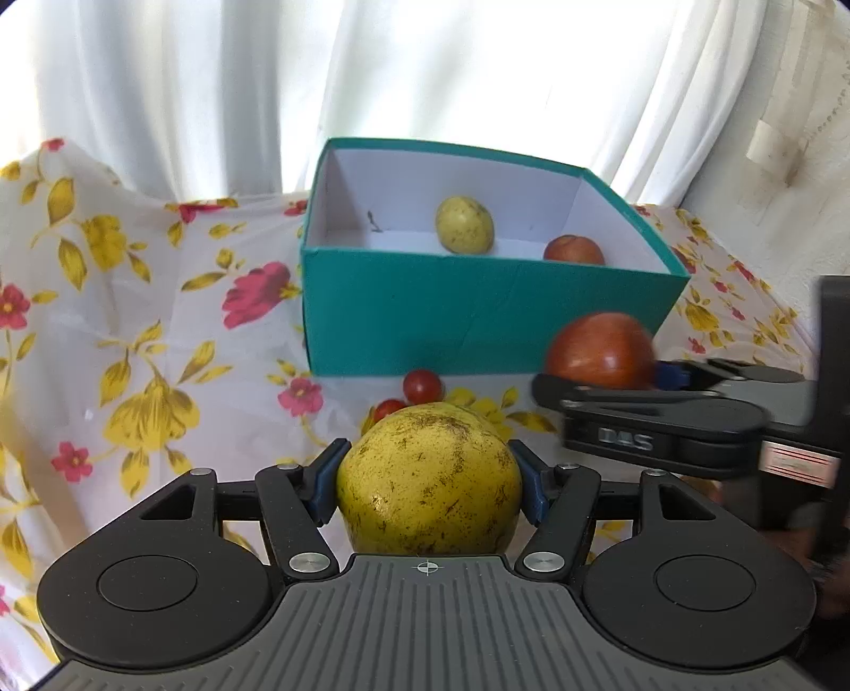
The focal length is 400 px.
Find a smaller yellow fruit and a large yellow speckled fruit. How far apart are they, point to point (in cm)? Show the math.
Smaller yellow fruit: pixel (465, 225), depth ≈ 37.4 cm
Large yellow speckled fruit: pixel (430, 480), depth ≈ 9.7 cm
Gap in the image plane ≈ 16.0 cm
Depth gap = 37.4 - 9.7 = 27.7 cm
Distance = sqrt(gap in the image plane^2 + depth gap^2) = sqrt(16.0^2 + 27.7^2) = 32.0 cm
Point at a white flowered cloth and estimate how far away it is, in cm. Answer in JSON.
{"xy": [132, 346], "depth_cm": 26.0}
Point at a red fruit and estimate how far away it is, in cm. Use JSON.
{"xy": [574, 250], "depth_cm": 35.8}
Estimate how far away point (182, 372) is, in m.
0.26
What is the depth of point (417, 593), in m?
0.05
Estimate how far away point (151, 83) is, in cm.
29.7
